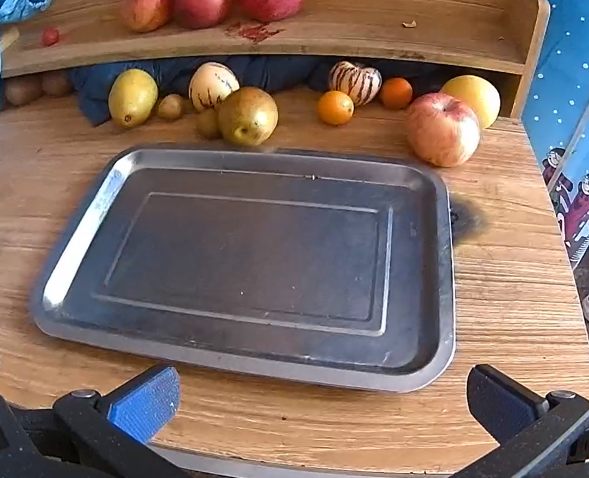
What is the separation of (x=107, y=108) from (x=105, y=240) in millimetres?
193

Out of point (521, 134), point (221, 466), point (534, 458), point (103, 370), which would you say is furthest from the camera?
point (521, 134)

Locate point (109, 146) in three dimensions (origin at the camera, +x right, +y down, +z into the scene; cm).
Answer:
(-19.3, -9.7, 43.0)

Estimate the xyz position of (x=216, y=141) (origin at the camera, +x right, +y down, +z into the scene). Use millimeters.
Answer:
(-75, -93, 416)

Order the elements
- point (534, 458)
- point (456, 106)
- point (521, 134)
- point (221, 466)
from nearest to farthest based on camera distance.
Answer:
point (534, 458) < point (221, 466) < point (456, 106) < point (521, 134)

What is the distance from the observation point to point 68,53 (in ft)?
1.486

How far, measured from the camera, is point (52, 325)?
28.0 centimetres

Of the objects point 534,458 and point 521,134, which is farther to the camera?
point 521,134

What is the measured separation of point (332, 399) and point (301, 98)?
1.059ft

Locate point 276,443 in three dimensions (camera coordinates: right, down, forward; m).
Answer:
(-0.012, 0.117, 0.237)

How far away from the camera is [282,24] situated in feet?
1.443

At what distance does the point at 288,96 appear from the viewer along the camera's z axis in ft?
1.520

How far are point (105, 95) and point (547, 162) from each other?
591 millimetres

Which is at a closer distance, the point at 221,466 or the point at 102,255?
the point at 221,466

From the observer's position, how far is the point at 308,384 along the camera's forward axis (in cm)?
25.9

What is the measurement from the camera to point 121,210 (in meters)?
0.365

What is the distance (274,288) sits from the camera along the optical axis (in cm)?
30.7

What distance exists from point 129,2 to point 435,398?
19.12 inches

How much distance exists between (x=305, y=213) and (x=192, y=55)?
0.741 ft

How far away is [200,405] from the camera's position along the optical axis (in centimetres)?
25.4

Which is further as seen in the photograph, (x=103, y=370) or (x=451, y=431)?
(x=103, y=370)

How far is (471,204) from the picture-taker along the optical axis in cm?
34.7

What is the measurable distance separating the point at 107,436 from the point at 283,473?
18.7 cm
